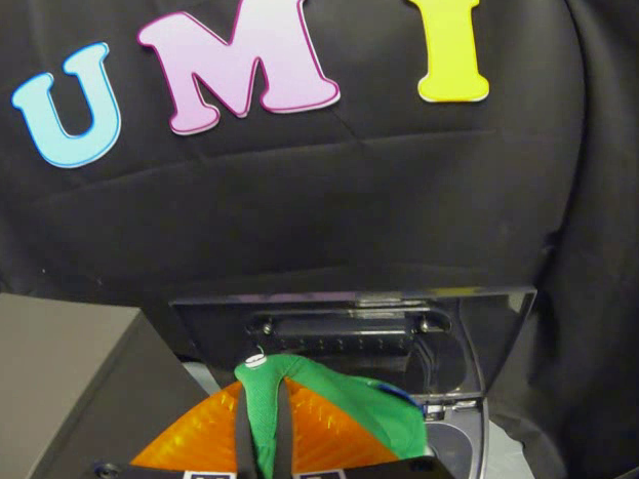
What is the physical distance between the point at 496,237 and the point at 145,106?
0.898 metres

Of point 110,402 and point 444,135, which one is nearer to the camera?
point 110,402

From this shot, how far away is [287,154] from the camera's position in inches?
26.06

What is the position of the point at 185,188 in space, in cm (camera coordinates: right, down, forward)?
(-29.6, -13.4, 70.0)

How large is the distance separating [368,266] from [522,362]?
0.618m

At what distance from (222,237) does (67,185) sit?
1.447 feet

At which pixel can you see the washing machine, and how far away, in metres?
[474,440], 0.312 metres

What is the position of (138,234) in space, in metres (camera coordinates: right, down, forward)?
(-0.455, -0.017, 0.767)

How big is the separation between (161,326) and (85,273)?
325 mm

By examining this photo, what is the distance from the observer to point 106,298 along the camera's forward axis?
90.6 centimetres

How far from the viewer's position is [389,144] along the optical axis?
0.650 meters

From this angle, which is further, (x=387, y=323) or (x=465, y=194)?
(x=465, y=194)

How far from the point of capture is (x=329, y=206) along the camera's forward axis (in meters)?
0.737

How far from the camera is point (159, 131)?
0.618 meters

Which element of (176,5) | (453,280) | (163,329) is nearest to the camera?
(176,5)

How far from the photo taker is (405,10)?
47.8cm

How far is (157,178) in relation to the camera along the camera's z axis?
682 millimetres

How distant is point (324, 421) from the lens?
0.099 m
